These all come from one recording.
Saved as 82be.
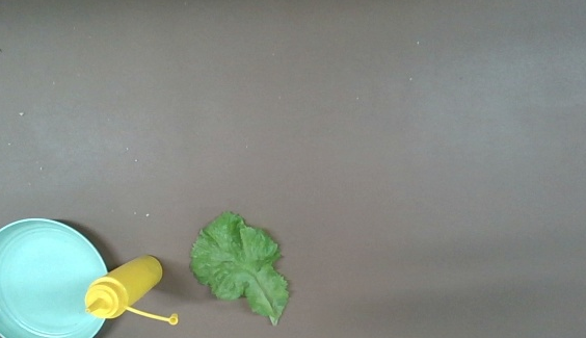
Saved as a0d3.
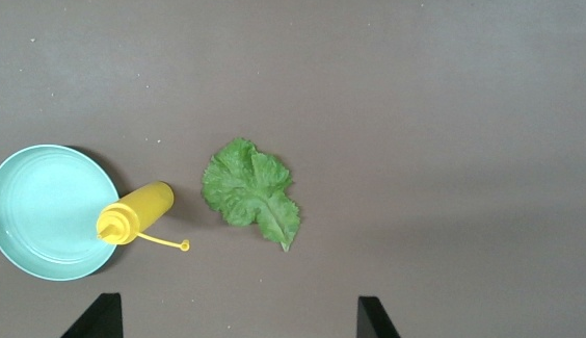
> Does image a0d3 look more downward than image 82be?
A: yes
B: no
A: yes
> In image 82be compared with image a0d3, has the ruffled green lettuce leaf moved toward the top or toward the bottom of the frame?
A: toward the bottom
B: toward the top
A: toward the bottom
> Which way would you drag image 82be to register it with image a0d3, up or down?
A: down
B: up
B: up
